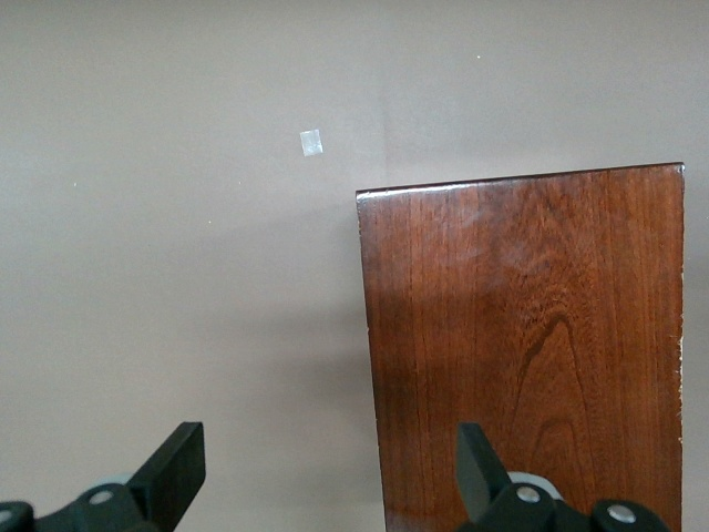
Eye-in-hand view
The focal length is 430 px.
gap fingertips the small square at x=311, y=143: 43.2 cm
